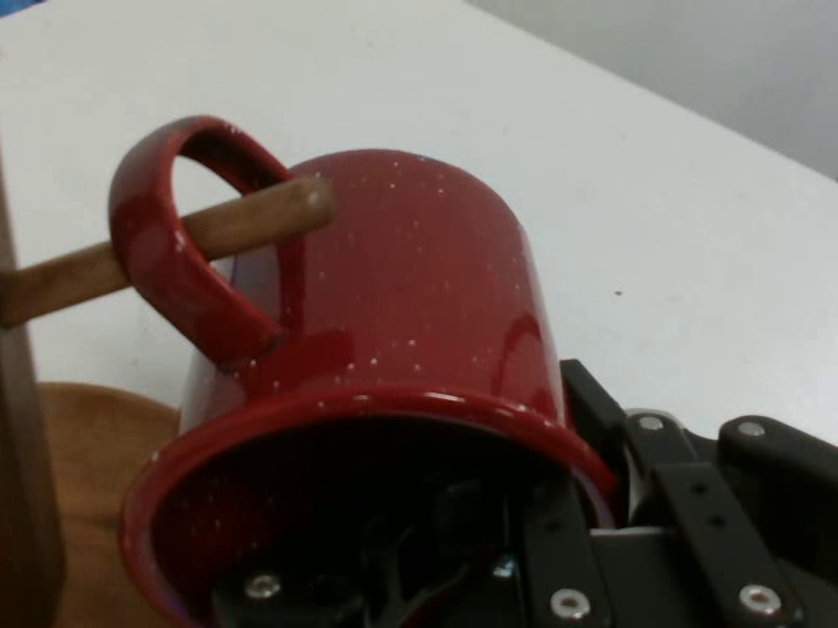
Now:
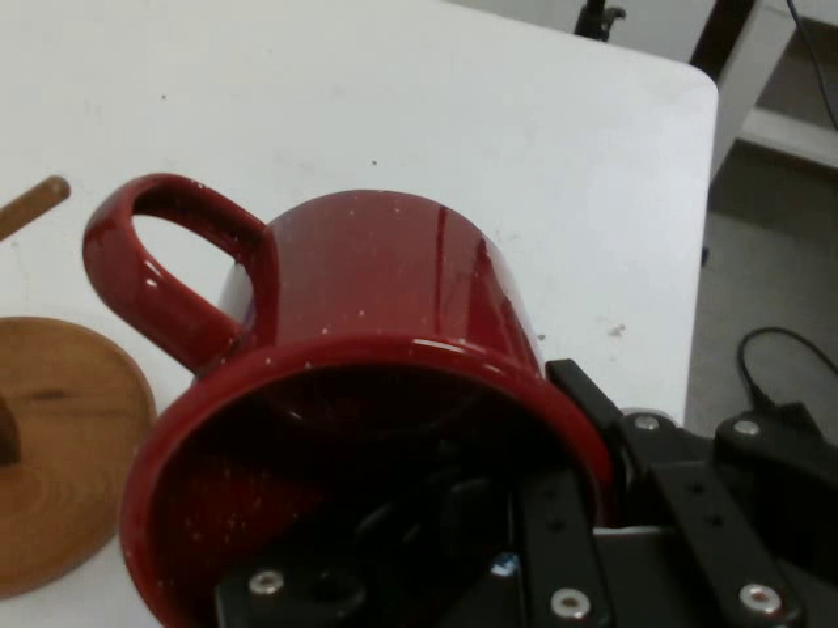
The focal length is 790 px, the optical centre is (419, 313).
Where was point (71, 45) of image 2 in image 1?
[269, 56]
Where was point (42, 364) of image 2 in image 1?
[134, 464]
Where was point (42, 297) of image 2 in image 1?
[158, 356]
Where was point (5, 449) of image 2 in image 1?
[38, 607]
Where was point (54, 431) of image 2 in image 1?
[122, 585]
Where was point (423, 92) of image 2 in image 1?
[688, 201]
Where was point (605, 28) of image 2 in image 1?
out of view
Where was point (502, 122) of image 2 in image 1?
[794, 260]
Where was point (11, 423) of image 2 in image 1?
[59, 562]
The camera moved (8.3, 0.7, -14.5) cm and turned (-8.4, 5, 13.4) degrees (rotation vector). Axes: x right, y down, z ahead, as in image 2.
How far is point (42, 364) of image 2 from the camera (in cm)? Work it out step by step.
In image 1: (134, 464)
Lens distortion: small
Without the rotation = (134, 464) rotated by (8.4, -5, -13.4) degrees = (92, 421)
Shift in y = 421 - 364 = 57 px
Pixels from centre = 421 - 313 = 108 px
Depth = (focal length * move down - pixels from centre * move ahead) / shift = (790 * 0.7 - 108 * (-14.5)) / 57 = (553 - (-1566)) / 57 = 2119 / 57 = 37.2 cm
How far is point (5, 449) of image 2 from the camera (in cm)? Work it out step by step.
In image 1: (38, 607)
Lens distortion: small
Without the rotation = (38, 607) rotated by (8.4, -5, -13.4) degrees = (38, 577)
Shift in y = 577 - 449 = 128 px
Pixels from centre = 577 - 313 = 264 px
Depth = (focal length * move down - pixels from centre * move ahead) / shift = (790 * 0.7 - 264 * (-14.5)) / 128 = (553 - (-3828)) / 128 = 4381 / 128 = 34.2 cm
